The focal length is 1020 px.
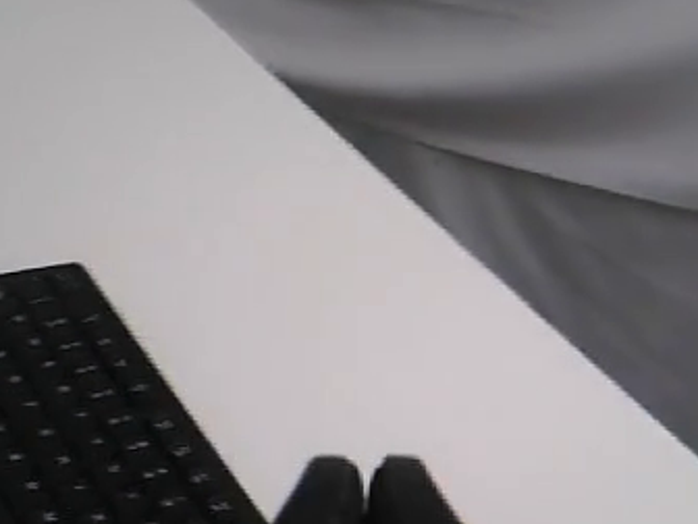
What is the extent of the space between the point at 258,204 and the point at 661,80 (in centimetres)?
63.0

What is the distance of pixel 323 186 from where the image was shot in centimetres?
82.2

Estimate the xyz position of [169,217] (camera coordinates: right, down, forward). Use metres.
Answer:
(-0.125, -0.031, 0.712)

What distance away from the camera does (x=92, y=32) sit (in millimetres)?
906

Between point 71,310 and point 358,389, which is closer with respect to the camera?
point 71,310

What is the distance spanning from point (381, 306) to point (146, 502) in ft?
0.904

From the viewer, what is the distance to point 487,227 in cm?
141.3

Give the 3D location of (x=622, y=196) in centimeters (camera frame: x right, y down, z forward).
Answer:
(33.7, -8.0, 126.8)

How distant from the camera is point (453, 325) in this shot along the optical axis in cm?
72.4

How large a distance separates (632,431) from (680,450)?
0.036 metres

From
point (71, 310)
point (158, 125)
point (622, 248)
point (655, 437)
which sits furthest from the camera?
point (622, 248)

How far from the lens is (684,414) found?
127.1cm

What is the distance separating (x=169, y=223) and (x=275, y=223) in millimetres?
84

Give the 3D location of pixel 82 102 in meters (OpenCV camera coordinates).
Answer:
(-0.206, -0.122, 0.798)

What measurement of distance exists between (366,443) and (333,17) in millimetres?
991

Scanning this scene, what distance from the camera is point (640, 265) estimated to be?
127.2 centimetres

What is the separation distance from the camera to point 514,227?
1.383 m

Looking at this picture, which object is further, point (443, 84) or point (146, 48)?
point (443, 84)

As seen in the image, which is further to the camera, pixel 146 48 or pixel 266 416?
pixel 146 48

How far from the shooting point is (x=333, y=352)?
65.2 centimetres

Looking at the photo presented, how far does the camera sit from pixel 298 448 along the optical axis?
22.44 inches

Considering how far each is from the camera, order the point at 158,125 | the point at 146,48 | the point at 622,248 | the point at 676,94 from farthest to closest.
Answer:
1. the point at 622,248
2. the point at 676,94
3. the point at 146,48
4. the point at 158,125

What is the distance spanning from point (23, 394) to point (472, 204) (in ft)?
3.224
